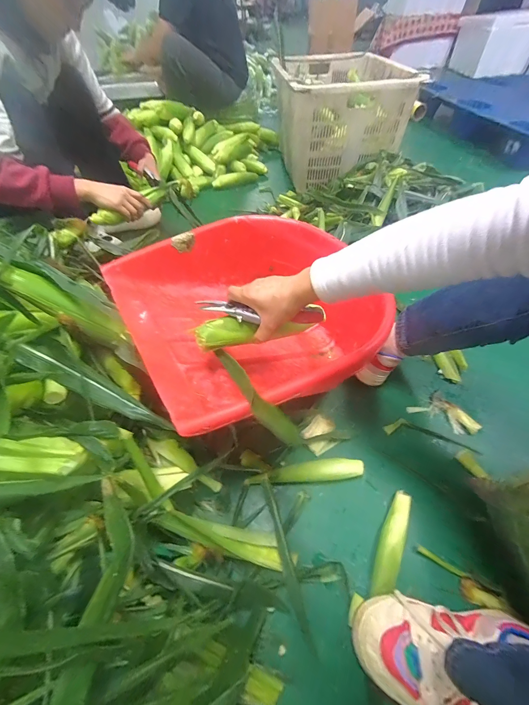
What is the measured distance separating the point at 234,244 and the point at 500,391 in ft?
2.259

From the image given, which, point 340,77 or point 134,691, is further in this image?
point 340,77

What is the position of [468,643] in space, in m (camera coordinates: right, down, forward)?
(0.217, 0.310, 0.295)

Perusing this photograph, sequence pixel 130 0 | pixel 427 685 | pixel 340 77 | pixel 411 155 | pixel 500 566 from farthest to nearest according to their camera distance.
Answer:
pixel 411 155 → pixel 340 77 → pixel 130 0 → pixel 500 566 → pixel 427 685

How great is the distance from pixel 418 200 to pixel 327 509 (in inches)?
36.24

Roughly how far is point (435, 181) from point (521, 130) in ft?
3.499

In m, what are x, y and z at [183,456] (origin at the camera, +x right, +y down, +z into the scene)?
(-0.131, 0.170, 0.451)

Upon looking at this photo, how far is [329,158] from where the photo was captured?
43.79 inches

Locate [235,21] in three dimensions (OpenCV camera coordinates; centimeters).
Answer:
(-17.4, -196.0, 164.5)

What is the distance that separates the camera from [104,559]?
262mm

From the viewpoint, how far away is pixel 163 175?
136.4cm

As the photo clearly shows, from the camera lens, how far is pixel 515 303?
0.389 meters

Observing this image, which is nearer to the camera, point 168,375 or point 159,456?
point 168,375

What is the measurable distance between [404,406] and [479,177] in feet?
5.160

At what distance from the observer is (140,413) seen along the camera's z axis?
0.411m

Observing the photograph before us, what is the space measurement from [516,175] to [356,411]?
1716mm

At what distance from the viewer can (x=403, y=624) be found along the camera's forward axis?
0.360m

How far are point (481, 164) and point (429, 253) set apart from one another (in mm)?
1785

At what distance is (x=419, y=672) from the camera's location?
33.8 cm

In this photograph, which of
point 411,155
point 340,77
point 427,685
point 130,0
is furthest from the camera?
point 411,155

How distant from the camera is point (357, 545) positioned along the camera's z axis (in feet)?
1.491

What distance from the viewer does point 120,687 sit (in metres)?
0.248

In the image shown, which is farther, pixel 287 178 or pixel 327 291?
pixel 287 178
